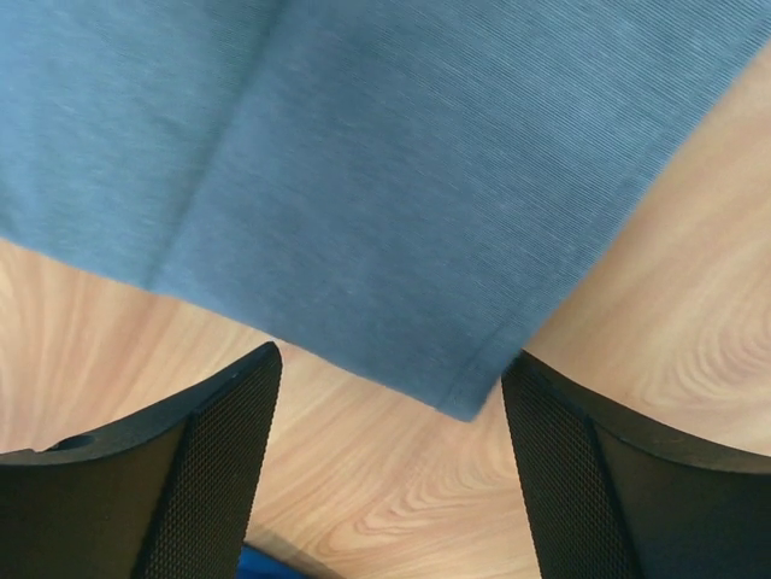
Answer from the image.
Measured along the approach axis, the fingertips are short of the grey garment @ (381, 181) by 2.2 cm.
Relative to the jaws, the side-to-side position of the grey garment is 0.2 cm left.
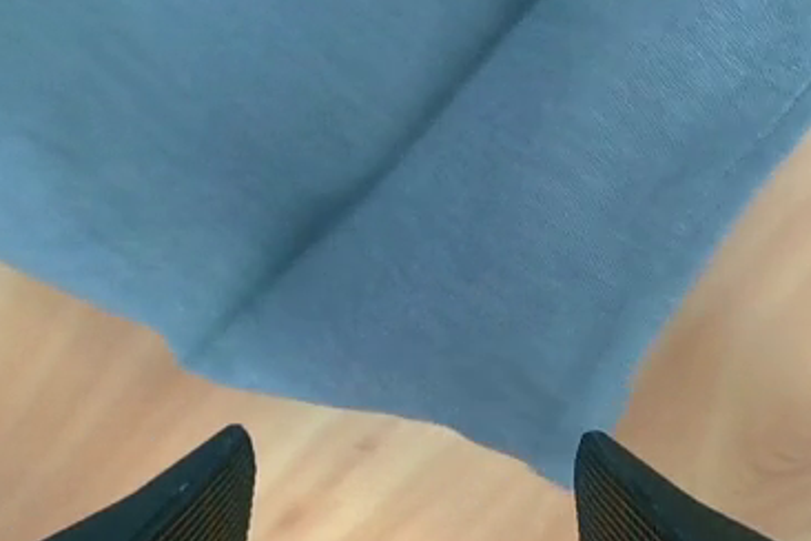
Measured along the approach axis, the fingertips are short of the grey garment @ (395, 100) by 11.5 cm.
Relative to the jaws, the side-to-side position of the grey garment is 0.5 cm left.
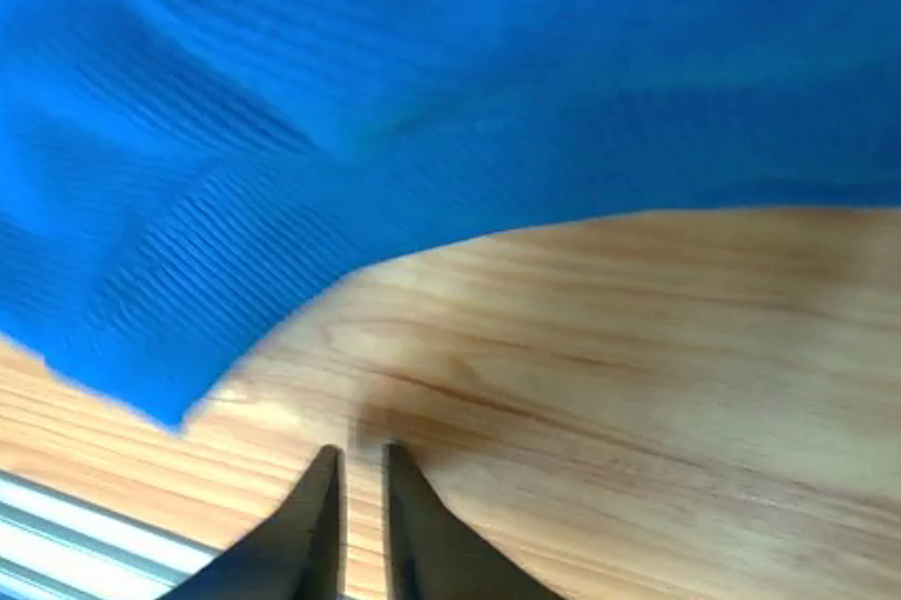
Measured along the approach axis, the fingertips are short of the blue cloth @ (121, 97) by 2.0 cm.
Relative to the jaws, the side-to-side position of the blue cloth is 3.4 cm left.
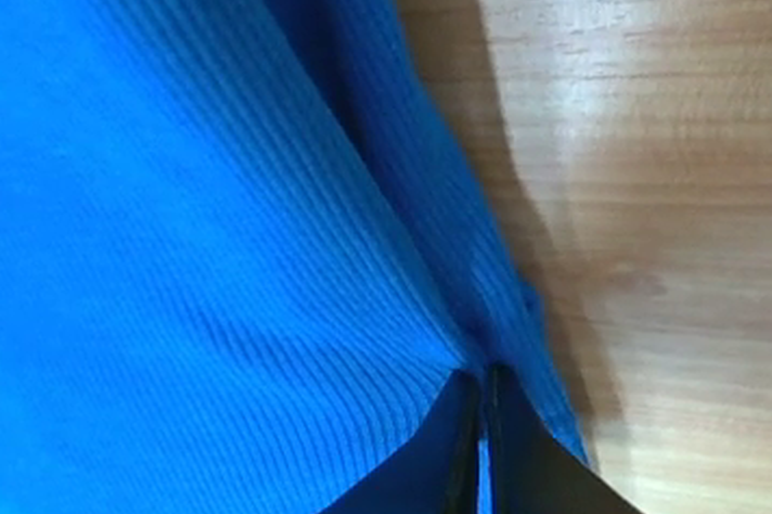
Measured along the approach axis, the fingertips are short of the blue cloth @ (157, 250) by 0.6 cm.
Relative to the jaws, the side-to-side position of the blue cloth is 5.1 cm left.
